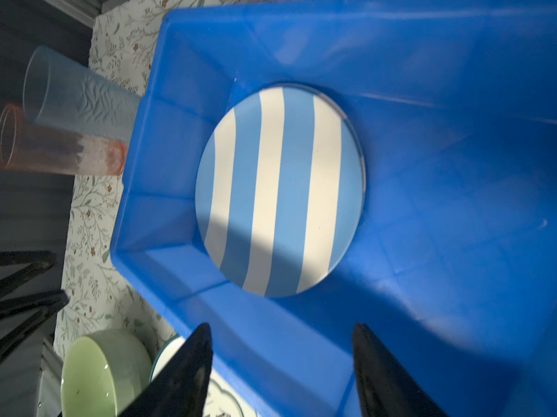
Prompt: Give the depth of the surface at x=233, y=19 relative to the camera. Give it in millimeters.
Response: 178 mm

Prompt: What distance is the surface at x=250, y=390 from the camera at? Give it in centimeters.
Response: 15.4 cm

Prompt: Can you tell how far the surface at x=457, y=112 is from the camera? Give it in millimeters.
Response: 177 mm

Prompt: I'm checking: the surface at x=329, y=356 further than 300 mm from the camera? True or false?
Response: False

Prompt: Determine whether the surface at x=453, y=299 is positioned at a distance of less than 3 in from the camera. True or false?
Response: False

